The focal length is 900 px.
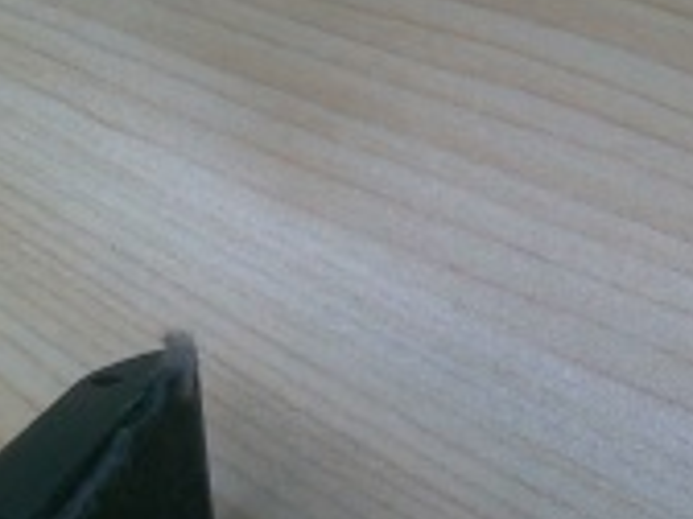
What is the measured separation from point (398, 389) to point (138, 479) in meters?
0.07

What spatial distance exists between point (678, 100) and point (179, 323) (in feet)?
0.33

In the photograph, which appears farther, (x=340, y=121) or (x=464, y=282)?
(x=340, y=121)

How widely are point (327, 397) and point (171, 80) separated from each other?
77mm

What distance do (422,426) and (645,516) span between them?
37 millimetres

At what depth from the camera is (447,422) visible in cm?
13.9

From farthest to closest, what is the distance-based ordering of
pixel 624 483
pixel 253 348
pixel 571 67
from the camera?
1. pixel 571 67
2. pixel 253 348
3. pixel 624 483

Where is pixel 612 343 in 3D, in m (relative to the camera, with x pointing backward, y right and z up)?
(-0.142, 0.044, -0.014)

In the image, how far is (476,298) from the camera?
0.15 meters

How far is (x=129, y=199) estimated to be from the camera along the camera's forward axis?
0.17 metres

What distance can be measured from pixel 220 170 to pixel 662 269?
8.2cm

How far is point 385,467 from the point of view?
137mm

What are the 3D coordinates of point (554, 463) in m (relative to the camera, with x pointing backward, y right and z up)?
(-0.133, 0.032, -0.031)

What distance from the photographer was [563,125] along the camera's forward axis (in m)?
0.17

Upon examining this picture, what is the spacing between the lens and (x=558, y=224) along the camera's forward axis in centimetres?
15.5

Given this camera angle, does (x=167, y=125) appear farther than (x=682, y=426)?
Yes

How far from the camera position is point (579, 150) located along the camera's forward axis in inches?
6.41

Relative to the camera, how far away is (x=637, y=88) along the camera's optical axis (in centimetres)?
16.8

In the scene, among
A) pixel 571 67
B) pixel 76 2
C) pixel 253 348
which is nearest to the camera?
pixel 253 348

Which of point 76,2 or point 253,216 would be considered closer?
point 253,216

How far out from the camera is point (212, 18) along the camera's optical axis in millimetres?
193

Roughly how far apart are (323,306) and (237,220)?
0.03 metres

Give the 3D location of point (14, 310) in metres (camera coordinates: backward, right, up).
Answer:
(-0.162, -0.056, -0.009)
